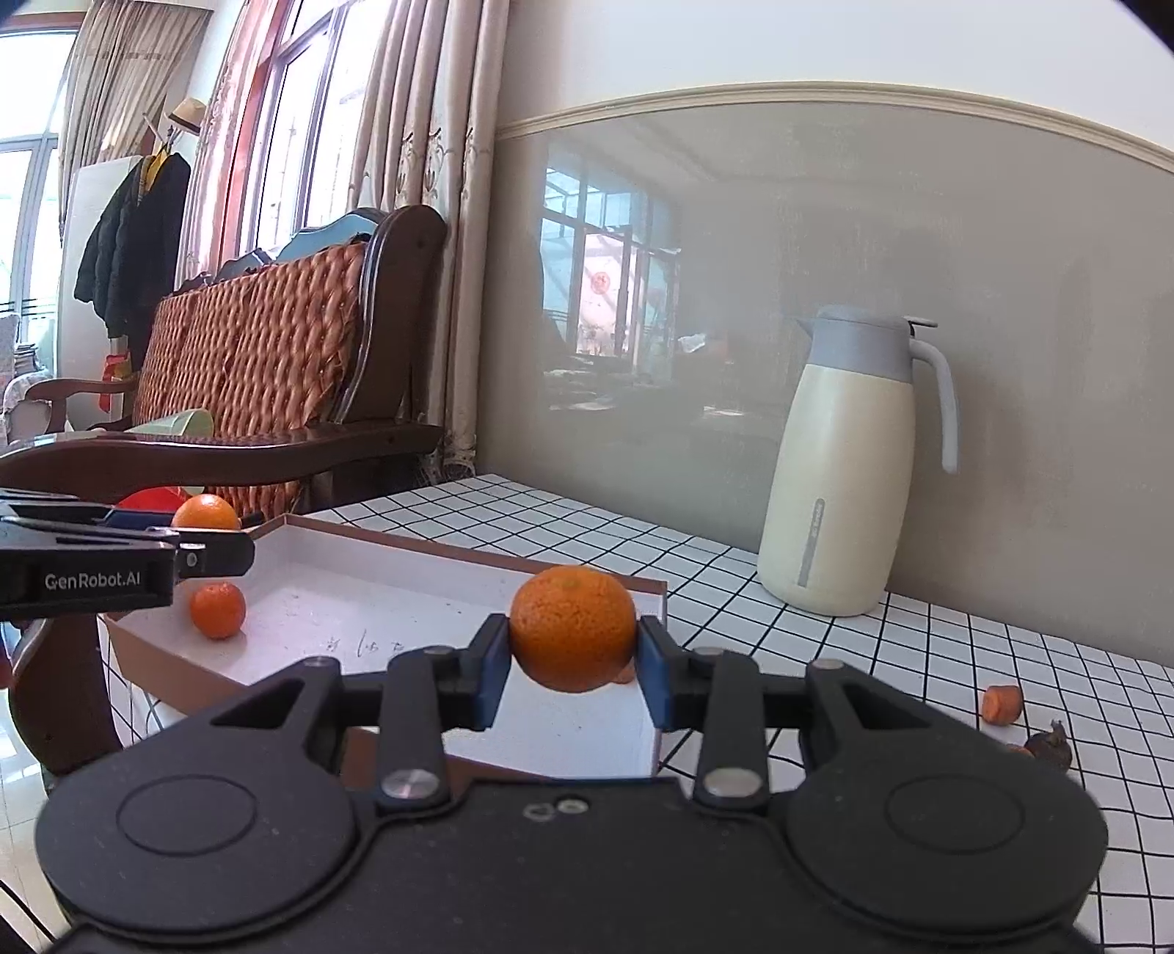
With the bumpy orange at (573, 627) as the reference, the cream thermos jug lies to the right in the picture.
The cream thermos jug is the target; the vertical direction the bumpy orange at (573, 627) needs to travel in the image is up.
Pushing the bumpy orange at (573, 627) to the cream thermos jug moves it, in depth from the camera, farther
